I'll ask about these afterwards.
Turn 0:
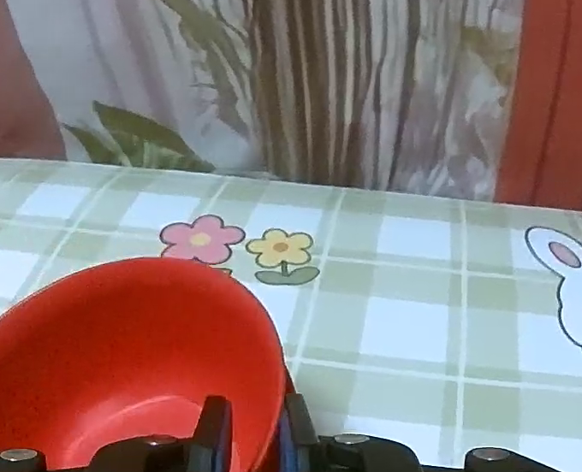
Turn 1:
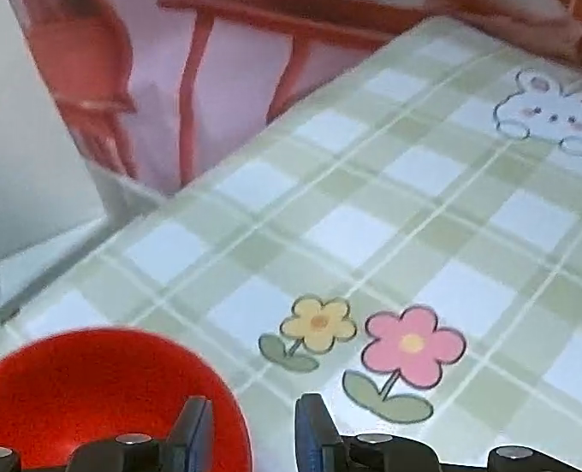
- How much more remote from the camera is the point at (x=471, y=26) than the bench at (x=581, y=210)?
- 174 millimeters farther.
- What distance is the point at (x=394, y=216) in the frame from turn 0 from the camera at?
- That's 334 millimeters.
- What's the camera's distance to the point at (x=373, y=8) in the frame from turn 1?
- 532 millimeters or so.
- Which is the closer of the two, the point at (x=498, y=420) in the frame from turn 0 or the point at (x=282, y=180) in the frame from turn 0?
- Pretty sure it's the point at (x=498, y=420) in the frame from turn 0.
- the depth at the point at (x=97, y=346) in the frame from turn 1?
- Approximately 191 millimeters.
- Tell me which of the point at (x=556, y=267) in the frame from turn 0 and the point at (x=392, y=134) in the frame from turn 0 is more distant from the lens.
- The point at (x=392, y=134) in the frame from turn 0 is more distant.
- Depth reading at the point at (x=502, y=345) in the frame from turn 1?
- Approximately 259 millimeters.
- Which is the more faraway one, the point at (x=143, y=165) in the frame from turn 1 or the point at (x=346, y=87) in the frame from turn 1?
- The more distant is the point at (x=143, y=165) in the frame from turn 1.
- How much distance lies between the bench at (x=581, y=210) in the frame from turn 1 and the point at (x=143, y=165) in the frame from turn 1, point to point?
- It comes to 637 millimeters.
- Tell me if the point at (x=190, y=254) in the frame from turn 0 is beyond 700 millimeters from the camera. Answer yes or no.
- no
